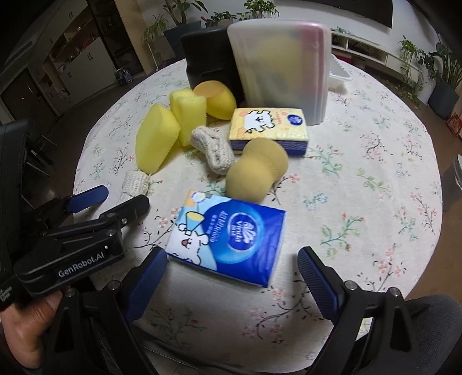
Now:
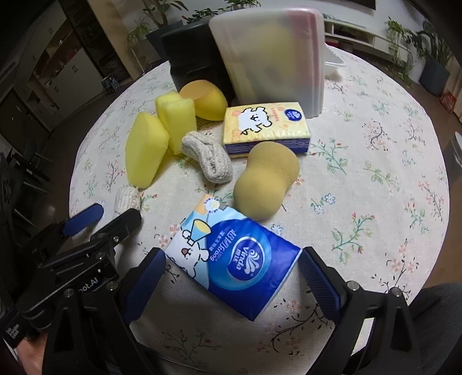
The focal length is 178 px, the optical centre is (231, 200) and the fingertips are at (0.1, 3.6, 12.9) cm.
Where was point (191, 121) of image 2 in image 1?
[202, 117]
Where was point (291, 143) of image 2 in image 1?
[291, 144]
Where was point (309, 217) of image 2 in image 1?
[301, 211]
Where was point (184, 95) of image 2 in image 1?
[198, 93]
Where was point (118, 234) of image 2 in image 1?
[126, 216]
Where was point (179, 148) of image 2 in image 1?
[188, 139]
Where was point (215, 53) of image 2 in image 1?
[230, 57]
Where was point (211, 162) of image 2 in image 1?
[216, 154]
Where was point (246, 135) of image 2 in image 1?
[250, 134]
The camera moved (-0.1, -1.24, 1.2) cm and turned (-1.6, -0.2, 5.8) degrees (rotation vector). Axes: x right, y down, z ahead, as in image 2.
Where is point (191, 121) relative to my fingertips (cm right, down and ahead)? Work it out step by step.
Same point in image 1: (202, 117)
Lens distortion: small
Corrected for the turn = (202, 117) rotated by (1.6, 0.2, -5.8) degrees = (194, 114)
Disparity in y = 114 - 121 = -7 px, too small to triangulate
Depth ≈ 14.2 cm
Right of the camera ≈ -3.5 cm
Down from the camera ≈ -7.0 cm
Offset = (right, down, depth) - fingertips = (-3.5, -7.0, 14.2) - (0.1, 3.6, 12.9) = (-3.6, -10.6, 1.3) cm
Between the fingers? no
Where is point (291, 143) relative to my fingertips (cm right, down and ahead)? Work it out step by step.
Same point in image 1: (291, 144)
Lens distortion: small
Corrected for the turn = (291, 144) rotated by (1.6, 0.2, -5.8) degrees = (286, 133)
Disparity in y = 133 - 143 = -10 px
Pixels from centre = 133 - 200 = -67 px
Depth = (focal length × move down - pixels from centre × move ahead) / disparity = (178 × (-1.24) - (-67) × 1.2) / (-10) = (-220.72 - (-80.4)) / (-10) = -140.32 / (-10) = 14.0 cm
Right of the camera ≈ 5.2 cm
Down from the camera ≈ -5.0 cm
Offset = (right, down, depth) - fingertips = (5.2, -5.0, 14.0) - (0.1, 3.6, 12.9) = (5.1, -8.6, 1.1) cm
Between the fingers? no
